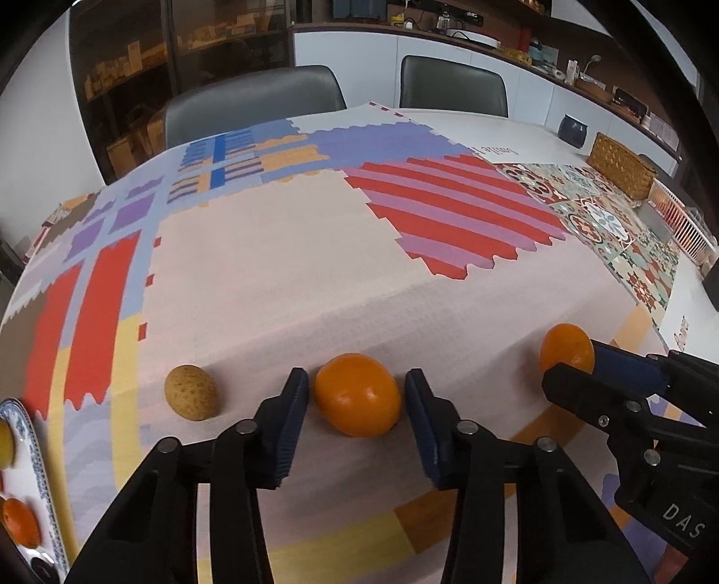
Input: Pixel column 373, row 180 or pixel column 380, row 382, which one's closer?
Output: pixel column 380, row 382
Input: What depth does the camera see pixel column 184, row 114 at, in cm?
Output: around 34.7 cm
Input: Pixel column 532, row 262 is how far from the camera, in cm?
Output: around 18.1 cm
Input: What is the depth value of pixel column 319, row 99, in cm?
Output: around 43.8 cm
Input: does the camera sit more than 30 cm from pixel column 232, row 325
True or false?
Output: false
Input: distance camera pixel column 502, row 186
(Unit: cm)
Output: around 25.5 cm
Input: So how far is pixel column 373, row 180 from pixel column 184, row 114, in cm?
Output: around 42.6 cm
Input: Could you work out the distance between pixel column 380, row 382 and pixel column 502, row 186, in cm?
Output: around 27.0 cm
